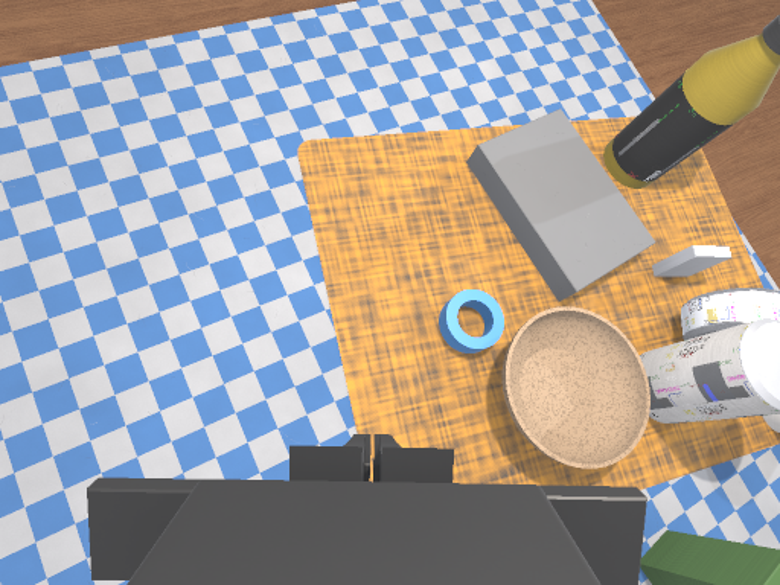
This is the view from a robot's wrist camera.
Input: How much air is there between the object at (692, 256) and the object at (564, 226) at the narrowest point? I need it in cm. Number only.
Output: 2.0
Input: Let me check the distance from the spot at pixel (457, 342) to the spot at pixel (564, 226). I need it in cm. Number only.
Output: 14.8
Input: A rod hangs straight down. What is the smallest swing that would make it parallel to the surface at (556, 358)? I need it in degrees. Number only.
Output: 90
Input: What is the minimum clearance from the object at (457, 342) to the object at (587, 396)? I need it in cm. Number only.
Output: 1.1
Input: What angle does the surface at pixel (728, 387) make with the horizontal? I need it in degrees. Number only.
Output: 90
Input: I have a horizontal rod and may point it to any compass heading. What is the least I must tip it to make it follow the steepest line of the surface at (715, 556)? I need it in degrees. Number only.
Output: 90
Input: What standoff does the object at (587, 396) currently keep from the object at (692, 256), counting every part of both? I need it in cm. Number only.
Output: 10.4
